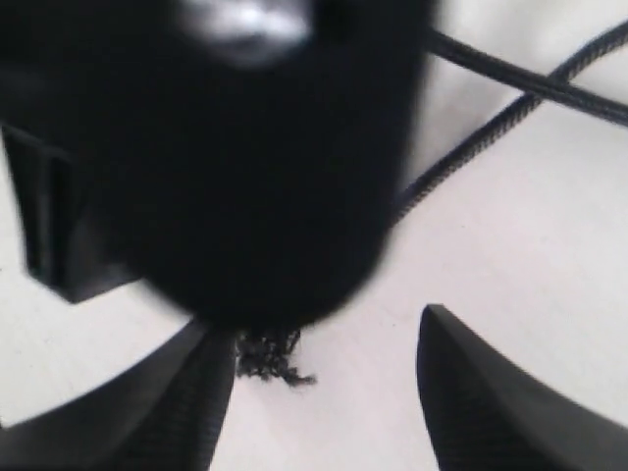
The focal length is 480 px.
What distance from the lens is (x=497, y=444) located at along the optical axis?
2.84 inches

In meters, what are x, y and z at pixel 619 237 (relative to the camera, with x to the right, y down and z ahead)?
(0.098, 0.007, 0.155)

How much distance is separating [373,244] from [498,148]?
2.08 inches

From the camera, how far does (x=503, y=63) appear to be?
0.527 feet

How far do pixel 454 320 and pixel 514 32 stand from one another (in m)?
0.105

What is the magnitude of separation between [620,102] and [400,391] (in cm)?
11.9

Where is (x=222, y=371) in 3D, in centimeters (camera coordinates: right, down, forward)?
(-2.0, 3.4, 10.6)

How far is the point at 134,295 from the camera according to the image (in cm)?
19.1

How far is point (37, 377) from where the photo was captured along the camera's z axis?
0.658 feet

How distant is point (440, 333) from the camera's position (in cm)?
10.1

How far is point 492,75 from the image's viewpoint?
16.1cm

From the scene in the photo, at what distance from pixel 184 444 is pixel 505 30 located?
15.3 centimetres

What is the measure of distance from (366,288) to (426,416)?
66mm

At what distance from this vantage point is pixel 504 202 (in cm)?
16.2

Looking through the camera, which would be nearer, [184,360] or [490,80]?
[184,360]

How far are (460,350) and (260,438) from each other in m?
0.117

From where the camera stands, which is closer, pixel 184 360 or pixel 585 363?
pixel 184 360

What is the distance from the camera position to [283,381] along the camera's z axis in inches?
7.06

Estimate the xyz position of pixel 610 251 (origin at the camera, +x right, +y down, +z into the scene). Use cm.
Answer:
(9.5, 1.1, 15.6)

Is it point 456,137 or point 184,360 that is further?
point 456,137

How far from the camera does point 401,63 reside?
0.545 feet
